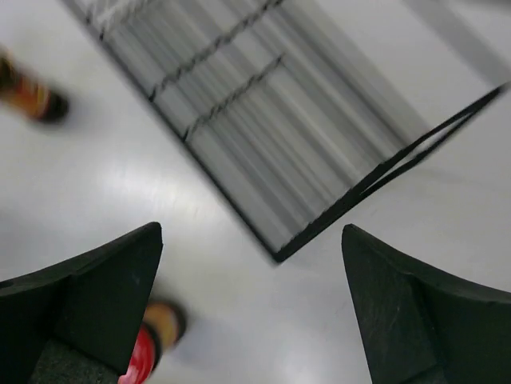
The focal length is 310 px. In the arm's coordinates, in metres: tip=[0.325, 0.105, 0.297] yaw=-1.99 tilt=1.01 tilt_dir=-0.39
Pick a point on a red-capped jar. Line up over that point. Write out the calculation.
Red-capped jar: at (148, 348)
Where the gripper would land: (270, 232)
Error right in the picture: about -0.115 m
Error up in the picture: about -0.113 m
Picture right, in the arm's axes = (cos(yaw), sin(yaw)) = (cos(-1.99), sin(-1.99)) = (-0.407, -0.913)
Picture up, in the arm's axes = (-sin(yaw), cos(yaw)) = (0.913, -0.407)
Move = error right * picture right + error up * picture up = -0.115 * (-0.407, -0.913) + (-0.113) * (0.913, -0.407) = (-0.056, 0.151) m
New position = tip + move = (0.325, 0.105) + (-0.056, 0.151) = (0.269, 0.256) m
Length of the move = sqrt((-0.056)^2 + 0.151^2) = 0.161 m
Lined up already (within 0.02 m)? 0.161 >= 0.02, so no
